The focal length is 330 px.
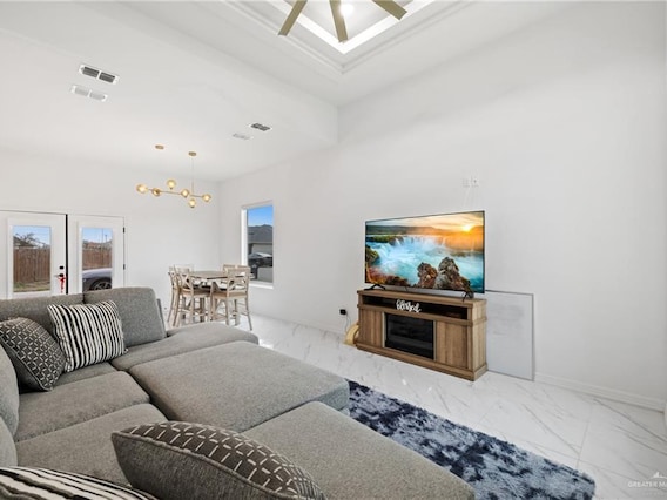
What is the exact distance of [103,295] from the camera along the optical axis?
2358mm

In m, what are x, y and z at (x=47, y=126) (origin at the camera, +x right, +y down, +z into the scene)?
(-3.54, -1.53, 3.87)

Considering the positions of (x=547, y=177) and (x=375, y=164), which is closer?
(x=547, y=177)

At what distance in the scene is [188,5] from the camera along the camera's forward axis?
264cm

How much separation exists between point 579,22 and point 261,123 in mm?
3139

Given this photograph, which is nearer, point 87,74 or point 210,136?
point 87,74

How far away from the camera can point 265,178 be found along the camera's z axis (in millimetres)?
5942

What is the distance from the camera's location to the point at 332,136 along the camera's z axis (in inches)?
179

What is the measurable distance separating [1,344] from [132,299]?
0.87 m

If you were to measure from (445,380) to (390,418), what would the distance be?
0.92 m

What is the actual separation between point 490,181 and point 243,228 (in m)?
4.75

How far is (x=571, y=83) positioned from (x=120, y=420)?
387 centimetres

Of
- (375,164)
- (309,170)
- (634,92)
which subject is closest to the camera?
(634,92)

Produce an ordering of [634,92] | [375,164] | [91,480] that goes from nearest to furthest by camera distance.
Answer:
1. [91,480]
2. [634,92]
3. [375,164]

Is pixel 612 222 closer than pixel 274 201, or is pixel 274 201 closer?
pixel 612 222

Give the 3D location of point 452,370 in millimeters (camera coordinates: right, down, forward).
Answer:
(1083, 1101, 3031)

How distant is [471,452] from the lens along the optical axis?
188 cm

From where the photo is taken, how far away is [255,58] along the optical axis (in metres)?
3.37

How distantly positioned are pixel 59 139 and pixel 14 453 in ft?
16.1

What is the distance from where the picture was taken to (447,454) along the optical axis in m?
1.85

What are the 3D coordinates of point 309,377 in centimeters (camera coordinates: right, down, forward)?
(-14, 72, 183)

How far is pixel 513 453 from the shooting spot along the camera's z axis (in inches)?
74.0

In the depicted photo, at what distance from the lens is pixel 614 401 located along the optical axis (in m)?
2.58
